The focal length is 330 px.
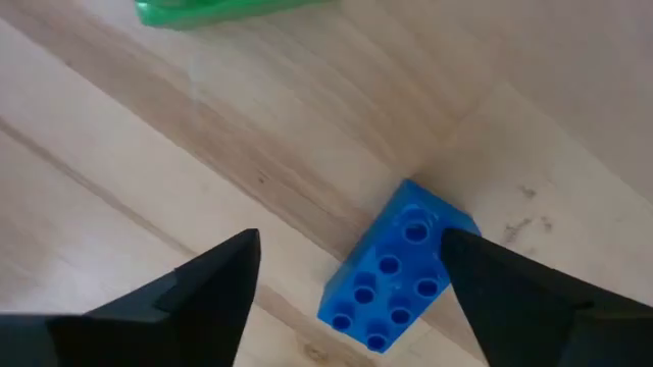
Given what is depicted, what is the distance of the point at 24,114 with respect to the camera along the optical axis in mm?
136

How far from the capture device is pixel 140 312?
0.186 ft

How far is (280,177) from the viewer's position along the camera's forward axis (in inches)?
5.10

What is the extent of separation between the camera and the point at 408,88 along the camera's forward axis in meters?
0.110

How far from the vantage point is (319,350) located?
161mm

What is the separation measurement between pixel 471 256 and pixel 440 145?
0.041m

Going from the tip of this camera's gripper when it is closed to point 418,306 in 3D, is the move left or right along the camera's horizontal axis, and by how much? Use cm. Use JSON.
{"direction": "right", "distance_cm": 2.1}

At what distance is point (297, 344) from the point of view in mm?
162

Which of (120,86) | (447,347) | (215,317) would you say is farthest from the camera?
(447,347)

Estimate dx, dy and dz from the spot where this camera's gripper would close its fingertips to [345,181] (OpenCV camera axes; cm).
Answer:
(-0.4, -2.1, 1.6)

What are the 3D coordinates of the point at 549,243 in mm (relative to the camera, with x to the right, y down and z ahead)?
(82, 21, 123)

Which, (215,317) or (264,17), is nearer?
(215,317)

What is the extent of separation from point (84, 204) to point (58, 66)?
59mm

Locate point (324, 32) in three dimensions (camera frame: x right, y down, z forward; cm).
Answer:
(-0.1, -5.1, 10.7)

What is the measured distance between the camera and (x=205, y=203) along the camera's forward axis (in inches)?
5.47

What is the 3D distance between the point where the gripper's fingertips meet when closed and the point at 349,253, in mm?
30

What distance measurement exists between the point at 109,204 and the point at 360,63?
125 millimetres

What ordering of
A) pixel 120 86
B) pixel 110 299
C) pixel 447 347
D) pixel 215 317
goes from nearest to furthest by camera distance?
1. pixel 215 317
2. pixel 120 86
3. pixel 447 347
4. pixel 110 299

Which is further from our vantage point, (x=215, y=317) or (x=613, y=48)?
(x=613, y=48)

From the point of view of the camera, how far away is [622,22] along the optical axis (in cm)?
9.5

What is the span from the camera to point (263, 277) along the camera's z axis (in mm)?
150

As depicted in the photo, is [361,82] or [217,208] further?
[217,208]

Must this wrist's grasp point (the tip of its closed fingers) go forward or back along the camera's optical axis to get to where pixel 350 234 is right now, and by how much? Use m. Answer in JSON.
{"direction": "forward", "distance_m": 0.025}

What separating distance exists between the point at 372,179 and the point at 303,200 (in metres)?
0.029

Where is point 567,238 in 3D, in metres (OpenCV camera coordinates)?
(0.088, 0.019, 0.121)

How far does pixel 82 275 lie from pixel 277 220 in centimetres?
11.2
